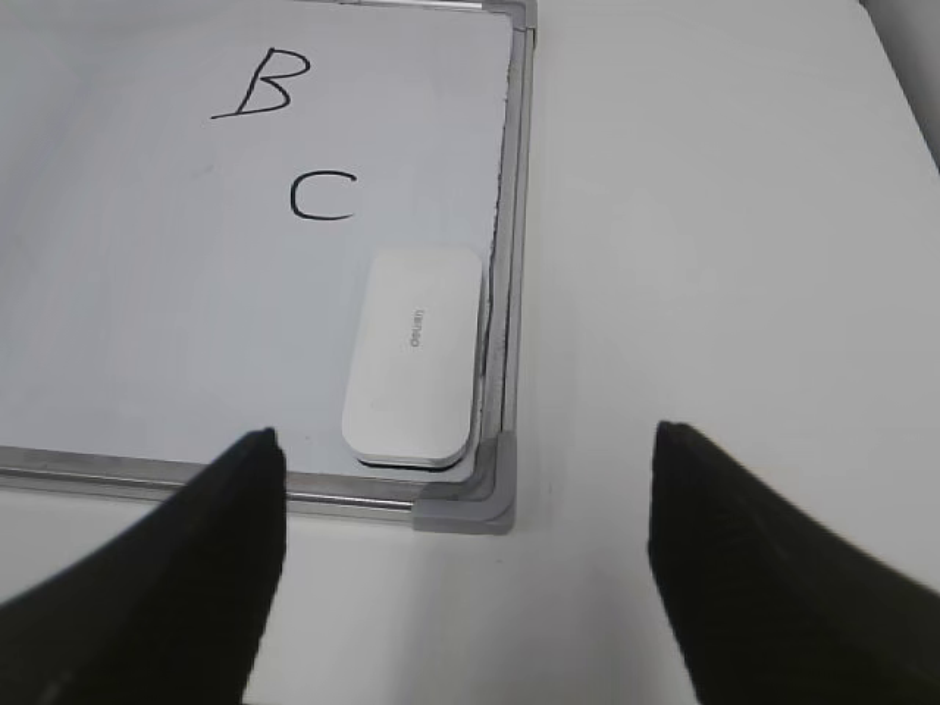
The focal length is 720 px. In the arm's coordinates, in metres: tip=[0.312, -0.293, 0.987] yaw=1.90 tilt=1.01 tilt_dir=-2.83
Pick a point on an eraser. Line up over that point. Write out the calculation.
Eraser: at (413, 357)
Going straight down, the gripper lands at: (439, 671)
Error right in the picture ~ -0.015 m
Error up in the picture ~ 0.141 m
Picture right, in the arm's axes = (cos(yaw), sin(yaw)) = (cos(1.90), sin(1.90)) = (-0.323, 0.946)
Picture up, in the arm's axes = (-sin(yaw), cos(yaw)) = (-0.946, -0.323)
Move = error right * picture right + error up * picture up = -0.015 * (-0.323, 0.946) + 0.141 * (-0.946, -0.323) = (-0.129, -0.060) m
Target = tip + move = (0.312, -0.293) + (-0.129, -0.060) = (0.183, -0.353) m
Distance to move = sqrt((-0.129)**2 + (-0.060)**2) = 0.142 m
Lined up to begin with (within 0.02 m)? 0.142 >= 0.02, so no
